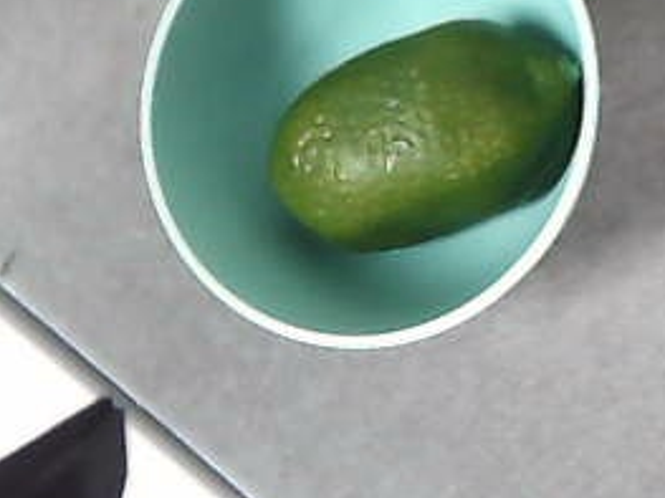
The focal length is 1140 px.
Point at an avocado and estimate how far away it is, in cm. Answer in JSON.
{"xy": [420, 132], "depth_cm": 26.9}
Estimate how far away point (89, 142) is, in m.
0.366
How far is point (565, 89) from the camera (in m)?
0.277
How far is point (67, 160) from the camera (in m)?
0.368
